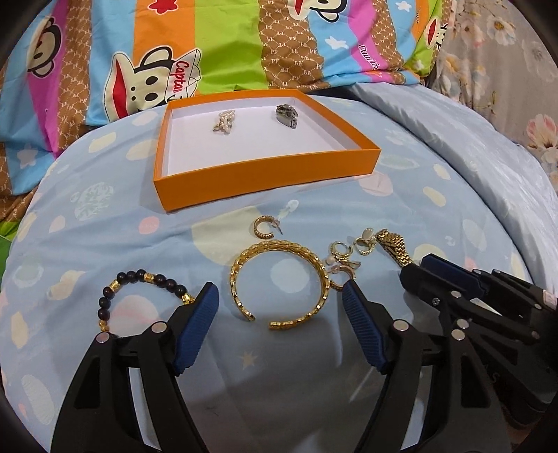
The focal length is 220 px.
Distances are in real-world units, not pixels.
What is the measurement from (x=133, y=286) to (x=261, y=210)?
0.354 feet

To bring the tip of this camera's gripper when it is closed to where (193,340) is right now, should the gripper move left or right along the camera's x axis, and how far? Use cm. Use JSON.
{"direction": "left", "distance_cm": 3.5}

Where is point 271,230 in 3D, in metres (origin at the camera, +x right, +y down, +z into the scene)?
(-0.005, 0.003, 0.151)

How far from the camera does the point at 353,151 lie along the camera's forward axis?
0.178 m

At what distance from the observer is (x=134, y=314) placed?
4.04 inches

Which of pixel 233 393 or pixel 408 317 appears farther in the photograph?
pixel 408 317

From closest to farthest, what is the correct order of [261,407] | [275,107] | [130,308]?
1. [261,407]
2. [130,308]
3. [275,107]

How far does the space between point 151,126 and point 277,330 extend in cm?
31.0

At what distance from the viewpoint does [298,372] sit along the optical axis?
0.310 ft

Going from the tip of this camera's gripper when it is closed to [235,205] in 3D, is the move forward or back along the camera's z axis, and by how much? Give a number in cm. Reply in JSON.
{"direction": "forward", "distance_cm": 3.4}

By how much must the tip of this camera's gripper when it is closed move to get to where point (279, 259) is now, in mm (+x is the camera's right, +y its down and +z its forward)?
(0, -14, 7)

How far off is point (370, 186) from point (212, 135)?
0.621 ft

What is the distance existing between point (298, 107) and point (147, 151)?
0.781 ft

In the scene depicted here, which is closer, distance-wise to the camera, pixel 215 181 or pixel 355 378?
pixel 355 378

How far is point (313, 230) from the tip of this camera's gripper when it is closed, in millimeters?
47

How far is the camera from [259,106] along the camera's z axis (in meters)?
0.303

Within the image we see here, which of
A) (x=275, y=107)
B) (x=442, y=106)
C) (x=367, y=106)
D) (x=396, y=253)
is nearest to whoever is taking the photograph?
(x=396, y=253)

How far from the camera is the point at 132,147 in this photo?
21.1 cm

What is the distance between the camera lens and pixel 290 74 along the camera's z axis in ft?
1.274

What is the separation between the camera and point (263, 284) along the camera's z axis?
0.126m

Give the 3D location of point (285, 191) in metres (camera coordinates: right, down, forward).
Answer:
(0.006, -0.029, 0.177)

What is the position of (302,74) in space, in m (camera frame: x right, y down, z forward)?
(0.052, -0.336, 0.384)

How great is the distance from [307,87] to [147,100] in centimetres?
33.5

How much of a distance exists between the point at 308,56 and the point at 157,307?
54.6cm

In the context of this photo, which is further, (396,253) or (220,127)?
(220,127)

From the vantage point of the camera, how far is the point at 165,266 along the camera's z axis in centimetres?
12.5

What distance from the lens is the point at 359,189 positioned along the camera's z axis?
18.9 centimetres
